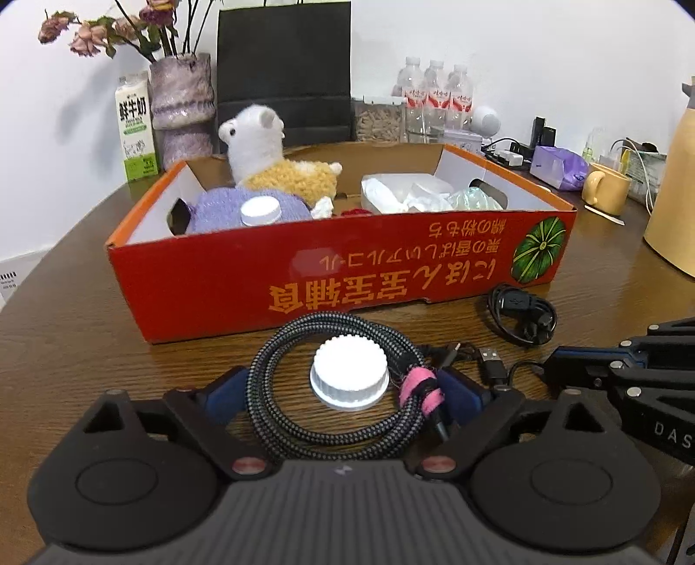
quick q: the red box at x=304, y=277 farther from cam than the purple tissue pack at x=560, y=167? No.
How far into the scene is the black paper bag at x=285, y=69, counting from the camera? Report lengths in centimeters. The black paper bag at x=285, y=69 is at a depth of 49.6 centimeters.
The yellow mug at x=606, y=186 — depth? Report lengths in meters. In camera coordinates, the yellow mug at x=606, y=186 has a depth of 0.430 meters.
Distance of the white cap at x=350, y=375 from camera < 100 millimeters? No.
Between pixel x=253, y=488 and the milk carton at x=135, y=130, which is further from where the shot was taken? Of the milk carton at x=135, y=130 and pixel x=253, y=488, the one farther from the camera is the milk carton at x=135, y=130.
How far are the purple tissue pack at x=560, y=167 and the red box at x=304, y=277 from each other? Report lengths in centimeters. The direct distance between the purple tissue pack at x=560, y=167 and the red box at x=304, y=277 works out to 60.5 centimeters.
